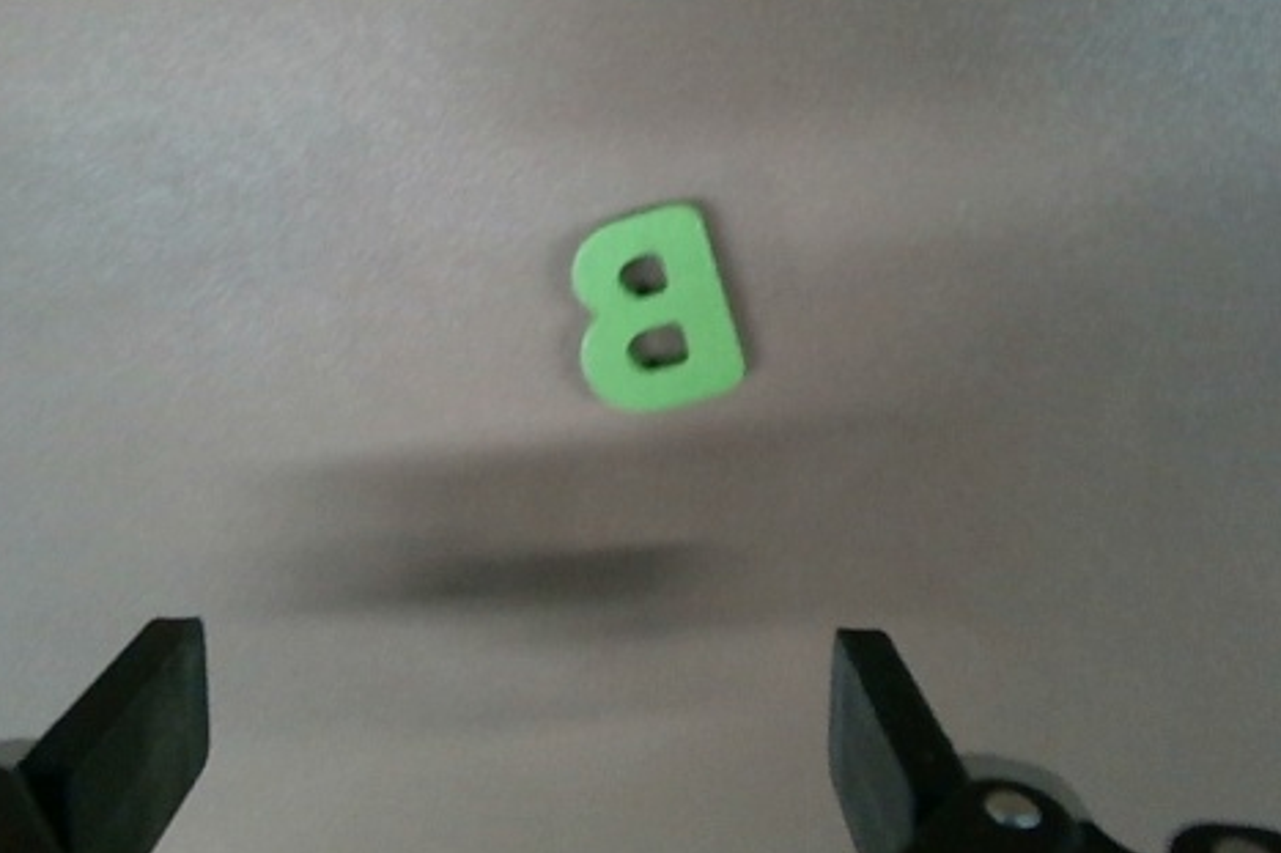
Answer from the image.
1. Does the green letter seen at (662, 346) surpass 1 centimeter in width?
Yes.
